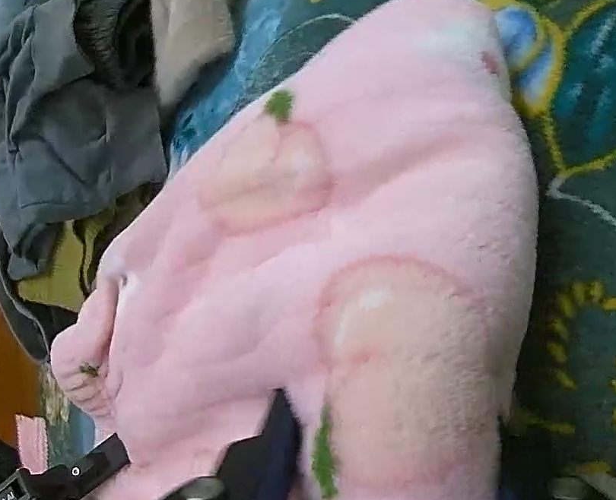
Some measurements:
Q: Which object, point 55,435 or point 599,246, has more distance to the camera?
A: point 55,435
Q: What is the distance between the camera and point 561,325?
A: 12.0 centimetres
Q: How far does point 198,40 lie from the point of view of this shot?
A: 32.5 centimetres
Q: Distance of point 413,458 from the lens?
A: 8.3 centimetres
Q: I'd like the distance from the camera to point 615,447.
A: 10.0 centimetres
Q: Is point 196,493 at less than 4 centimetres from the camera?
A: no
